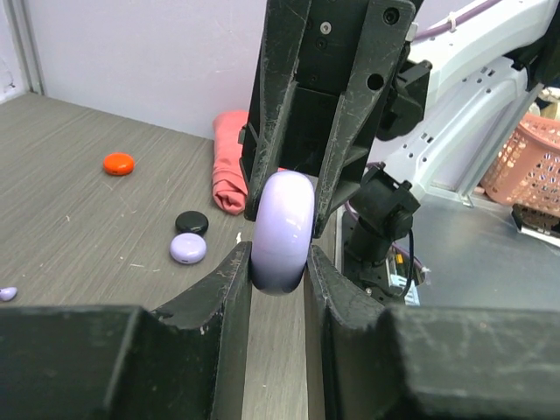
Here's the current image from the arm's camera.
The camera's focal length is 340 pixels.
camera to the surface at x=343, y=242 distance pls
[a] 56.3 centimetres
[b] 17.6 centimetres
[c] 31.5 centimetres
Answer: [a]
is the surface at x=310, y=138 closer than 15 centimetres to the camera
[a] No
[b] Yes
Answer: [a]
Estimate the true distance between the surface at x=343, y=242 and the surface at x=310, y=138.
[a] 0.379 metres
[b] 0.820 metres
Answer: [a]
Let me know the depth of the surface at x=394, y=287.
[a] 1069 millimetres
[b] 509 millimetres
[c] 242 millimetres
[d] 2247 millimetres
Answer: [b]
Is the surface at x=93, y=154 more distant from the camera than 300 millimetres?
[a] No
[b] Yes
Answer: [b]
